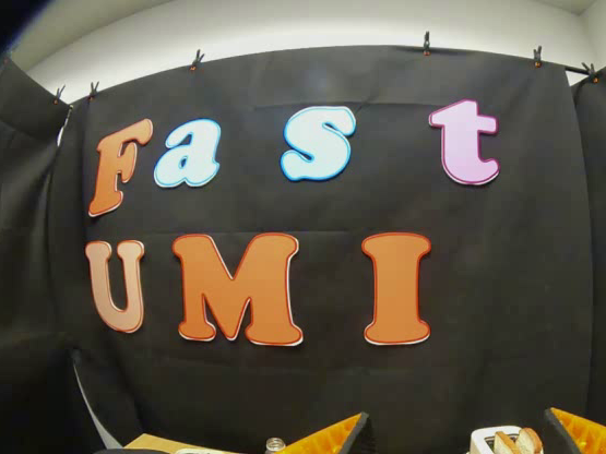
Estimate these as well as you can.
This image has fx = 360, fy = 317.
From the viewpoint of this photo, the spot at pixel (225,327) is 90.0 centimetres away.
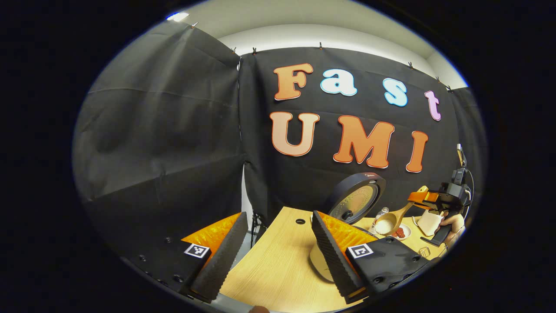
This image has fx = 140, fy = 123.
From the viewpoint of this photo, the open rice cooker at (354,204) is 38.2 centimetres away.
